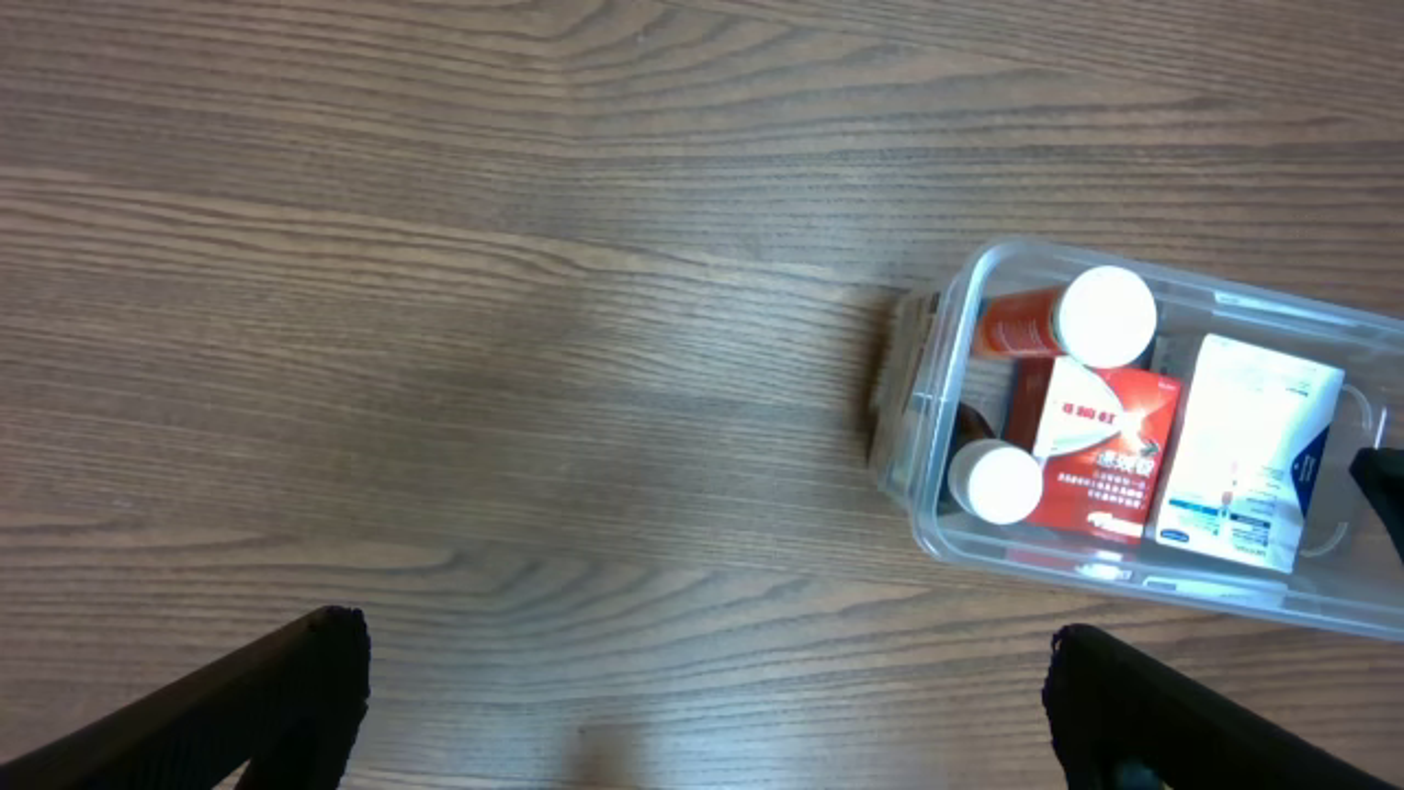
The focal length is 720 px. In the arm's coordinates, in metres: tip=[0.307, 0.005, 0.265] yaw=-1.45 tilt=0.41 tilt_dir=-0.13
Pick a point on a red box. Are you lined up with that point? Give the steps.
Red box: pixel (1089, 420)
Going straight down, the gripper lands at: (646, 432)
Offset right in the picture ≈ 0.216 m
Offset up in the picture ≈ 0.009 m
Picture right, in the arm's axes = (cos(yaw), sin(yaw)) = (cos(-1.45), sin(-1.45)) = (0.121, -0.993)
Picture up, in the arm's axes = (-sin(yaw), cos(yaw)) = (0.993, 0.121)
Move = offset right × picture right + offset up × picture up = 0.216 × (0.121, -0.993) + 0.009 × (0.993, 0.121) = (0.035, -0.213) m
New position = tip + move = (0.307, 0.005) + (0.035, -0.213) = (0.342, -0.208) m
Length of the move = √(0.035² + (-0.213)²) = 0.216 m
Lined up (within 0.02 m)? 0.216 ≥ 0.02, so no
